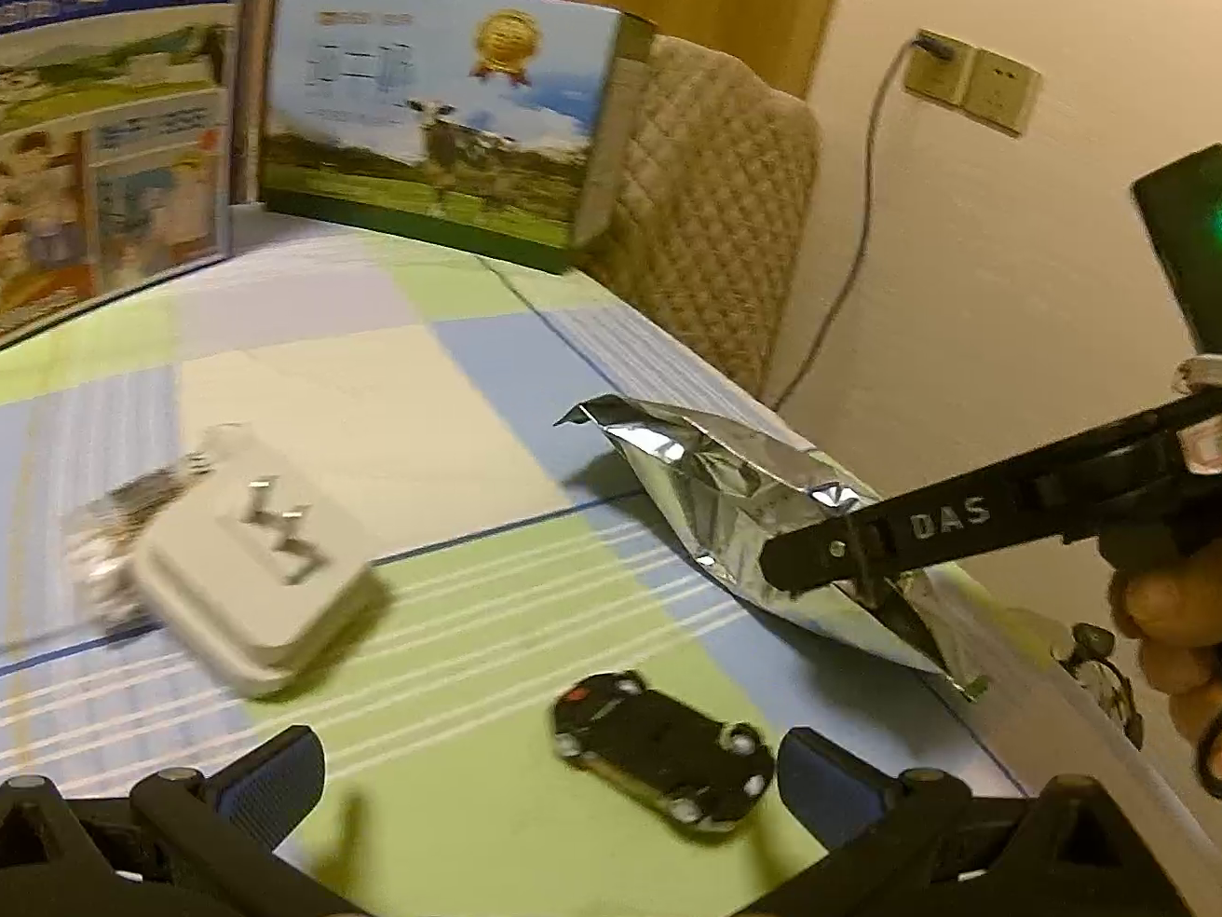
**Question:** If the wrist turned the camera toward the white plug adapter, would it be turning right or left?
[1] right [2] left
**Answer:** 2

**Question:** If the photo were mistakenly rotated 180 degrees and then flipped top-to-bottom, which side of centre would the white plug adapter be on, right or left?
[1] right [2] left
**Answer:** 1

